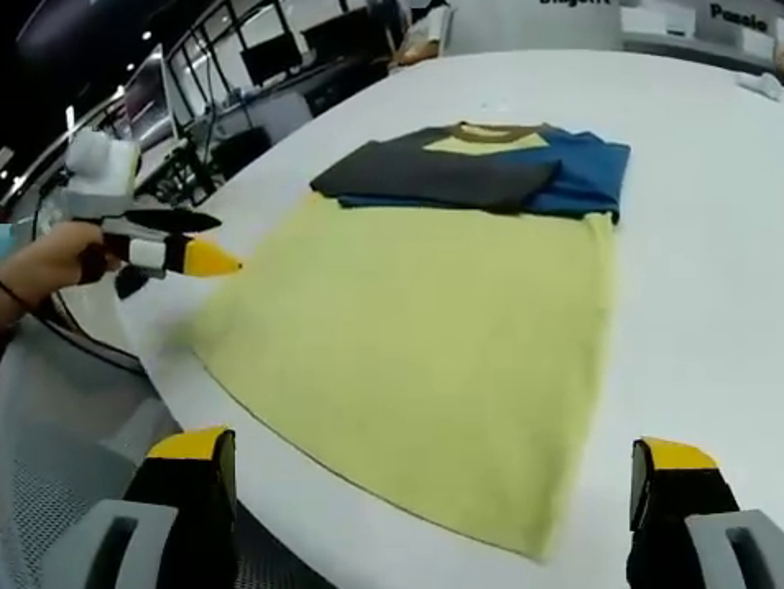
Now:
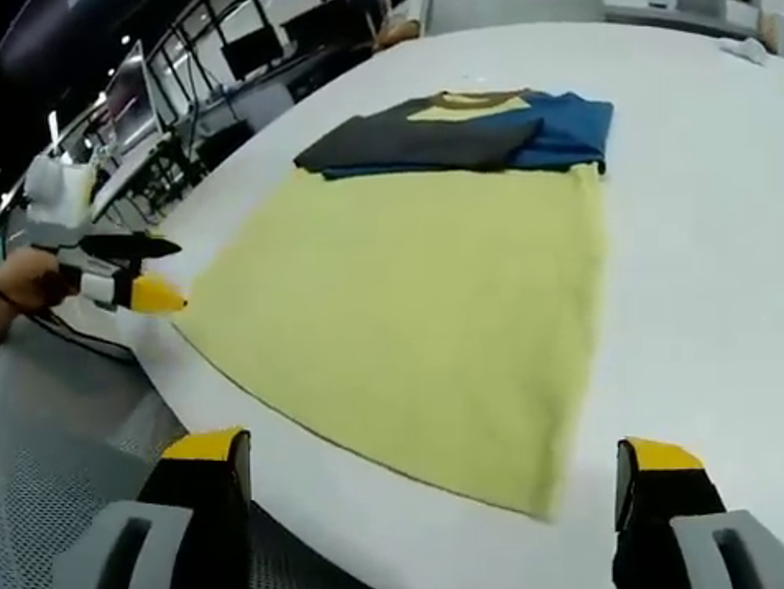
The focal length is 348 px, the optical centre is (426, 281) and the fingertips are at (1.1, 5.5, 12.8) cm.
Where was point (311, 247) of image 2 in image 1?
[325, 279]
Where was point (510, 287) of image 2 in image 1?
[520, 336]
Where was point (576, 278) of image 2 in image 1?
[585, 331]
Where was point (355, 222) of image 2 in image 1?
[370, 257]
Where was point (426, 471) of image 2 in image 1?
[425, 507]
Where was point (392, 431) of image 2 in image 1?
[395, 469]
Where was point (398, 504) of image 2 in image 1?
[398, 535]
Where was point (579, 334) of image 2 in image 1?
[584, 386]
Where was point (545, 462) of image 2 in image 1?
[543, 506]
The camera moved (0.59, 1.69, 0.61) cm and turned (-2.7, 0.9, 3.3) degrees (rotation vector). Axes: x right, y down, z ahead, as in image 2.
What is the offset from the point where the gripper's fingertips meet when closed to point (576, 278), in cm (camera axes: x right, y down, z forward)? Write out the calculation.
In image 1: (585, 331)
Lens distortion: too large to triangulate
Estimated depth ≈ 18.7 cm
Right of the camera ≈ 8.6 cm
Down from the camera ≈ -0.2 cm
From the fingertips = (right, down, depth) − fingertips = (8.6, -0.2, 18.7) − (1.1, 5.5, 12.8) = (7.5, -5.7, 5.9) cm
Would the fingertips close on that exact spot? no
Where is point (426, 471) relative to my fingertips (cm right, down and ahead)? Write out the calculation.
In image 1: (425, 507)
Lens distortion: too large to triangulate
Estimated depth ≈ 14.2 cm
Right of the camera ≈ 0.0 cm
Down from the camera ≈ 8.7 cm
From the fingertips = (right, down, depth) − fingertips = (0.0, 8.7, 14.2) − (1.1, 5.5, 12.8) = (-1.1, 3.2, 1.4) cm
Would the fingertips close on that exact spot? no
